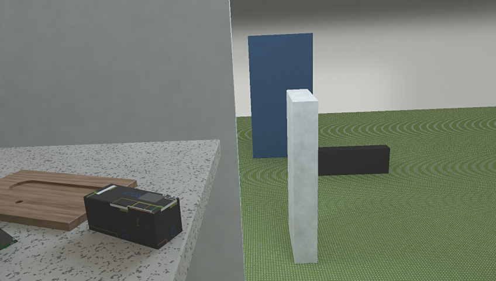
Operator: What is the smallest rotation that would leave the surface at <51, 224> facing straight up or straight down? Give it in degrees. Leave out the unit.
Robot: 89
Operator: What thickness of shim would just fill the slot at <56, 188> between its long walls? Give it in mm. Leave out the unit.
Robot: 31
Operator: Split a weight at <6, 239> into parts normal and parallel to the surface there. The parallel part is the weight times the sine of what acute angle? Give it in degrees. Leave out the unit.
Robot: 90
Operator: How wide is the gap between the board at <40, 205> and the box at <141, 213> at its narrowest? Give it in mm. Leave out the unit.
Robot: 17
